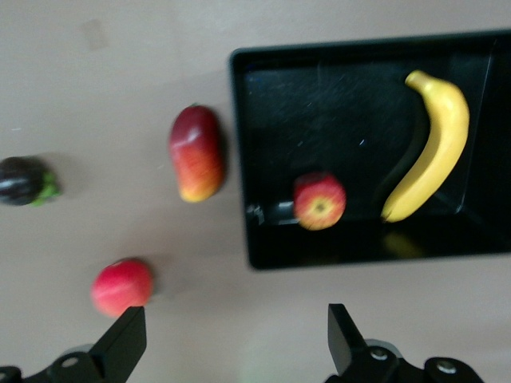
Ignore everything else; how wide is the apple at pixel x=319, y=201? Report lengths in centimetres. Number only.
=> 6
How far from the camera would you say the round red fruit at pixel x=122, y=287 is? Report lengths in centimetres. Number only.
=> 42
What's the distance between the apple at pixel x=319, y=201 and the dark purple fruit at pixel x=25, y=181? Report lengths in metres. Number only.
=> 0.36
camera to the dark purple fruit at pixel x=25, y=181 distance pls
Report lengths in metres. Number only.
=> 0.38
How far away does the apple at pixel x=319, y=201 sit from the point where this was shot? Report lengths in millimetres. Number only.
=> 370
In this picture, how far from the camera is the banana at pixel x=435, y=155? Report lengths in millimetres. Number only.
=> 377
